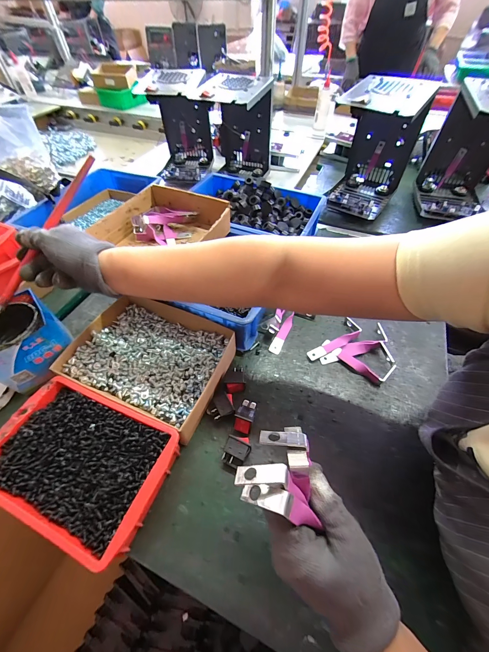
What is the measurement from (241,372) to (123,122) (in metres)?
1.487

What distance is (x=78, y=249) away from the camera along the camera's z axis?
0.954 feet

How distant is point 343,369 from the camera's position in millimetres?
418

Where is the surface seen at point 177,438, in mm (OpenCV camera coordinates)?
(-77, 129, 303)

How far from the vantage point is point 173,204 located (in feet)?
1.711

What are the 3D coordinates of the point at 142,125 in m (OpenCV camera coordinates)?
(-0.481, -0.947, 1.253)

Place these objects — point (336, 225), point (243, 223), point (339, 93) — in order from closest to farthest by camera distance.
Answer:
point (243, 223), point (336, 225), point (339, 93)

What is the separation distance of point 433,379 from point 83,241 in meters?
0.513

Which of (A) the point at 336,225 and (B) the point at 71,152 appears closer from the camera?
(A) the point at 336,225

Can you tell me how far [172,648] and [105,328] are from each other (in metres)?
0.560

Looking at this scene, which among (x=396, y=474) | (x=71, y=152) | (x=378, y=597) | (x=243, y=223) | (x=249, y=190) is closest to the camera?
(x=378, y=597)

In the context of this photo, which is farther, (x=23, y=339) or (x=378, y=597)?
(x=23, y=339)

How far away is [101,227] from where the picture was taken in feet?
1.478

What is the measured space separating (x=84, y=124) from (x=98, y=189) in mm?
966

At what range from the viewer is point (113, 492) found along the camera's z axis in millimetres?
274

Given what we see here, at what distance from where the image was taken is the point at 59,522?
263 millimetres

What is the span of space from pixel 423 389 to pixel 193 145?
97.8cm

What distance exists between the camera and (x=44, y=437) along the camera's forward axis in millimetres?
310

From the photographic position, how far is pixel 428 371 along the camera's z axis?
0.413 meters

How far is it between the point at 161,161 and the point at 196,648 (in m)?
1.256

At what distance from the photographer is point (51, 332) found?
0.368 meters

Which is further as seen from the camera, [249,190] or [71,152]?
[71,152]

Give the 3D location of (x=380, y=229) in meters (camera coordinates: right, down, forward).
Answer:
(0.332, -0.237, 0.650)
